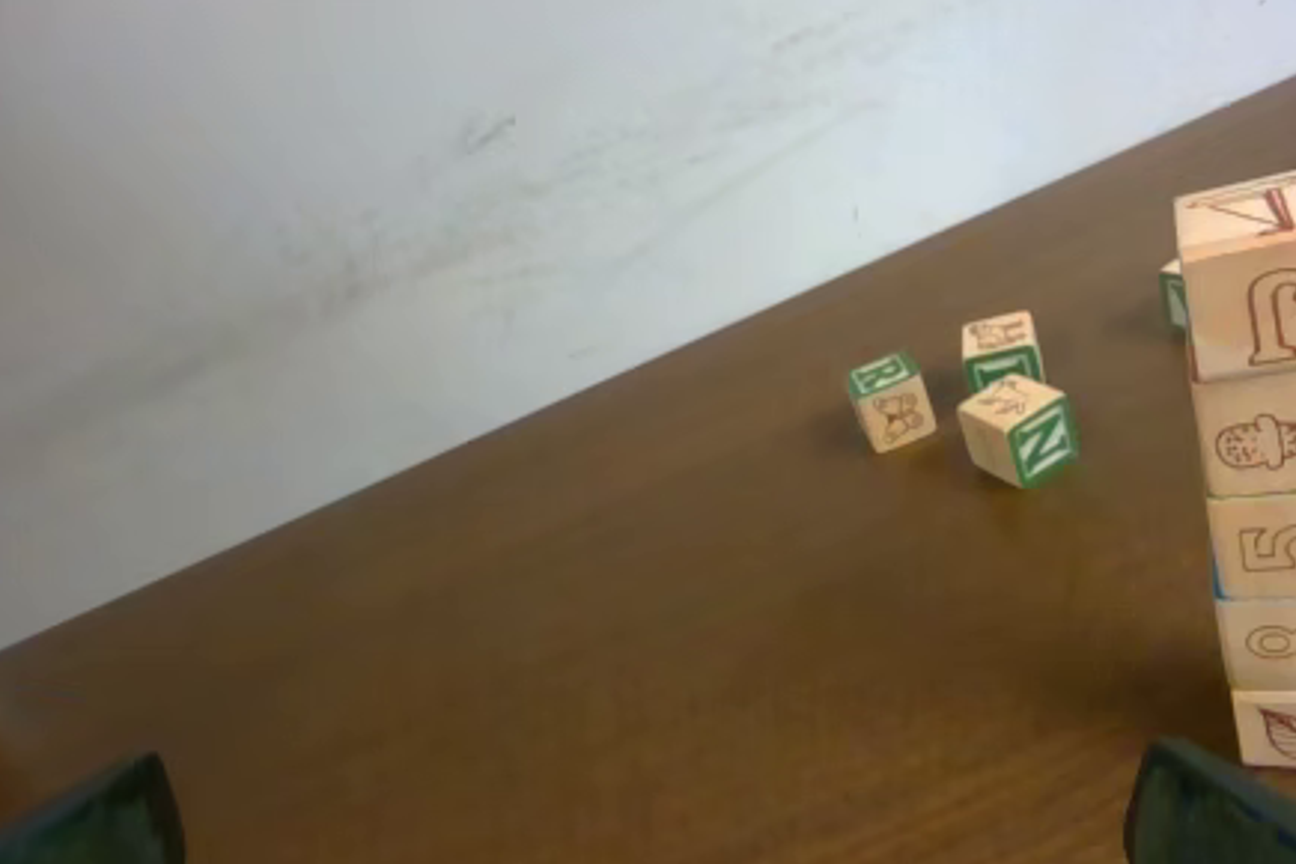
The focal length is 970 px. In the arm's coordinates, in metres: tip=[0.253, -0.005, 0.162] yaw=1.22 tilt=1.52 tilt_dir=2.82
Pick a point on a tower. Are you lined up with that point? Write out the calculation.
Tower: at (1285, 484)
Where the gripper would land if it went straight down: below the picture
Gap right in the picture ~ 0.111 m
Gap up in the picture ~ 0.108 m
Picture right, in the arm's axes = (cos(yaw), sin(yaw)) = (cos(1.22), sin(1.22)) = (0.344, 0.939)
Picture up, in the arm's axes = (-sin(yaw), cos(yaw)) = (-0.939, 0.344)
Move = gap right * picture right + gap up * picture up = 0.111 * (0.344, 0.939) + 0.108 * (-0.939, 0.344) = (-0.063, 0.141) m
New position = tip + move = (0.253, -0.005) + (-0.063, 0.141) = (0.190, 0.136) m
Distance to move = sqrt((-0.063)**2 + 0.141**2) = 0.154 m
Lined up (within 0.02 m)? 0.154 >= 0.02, so no
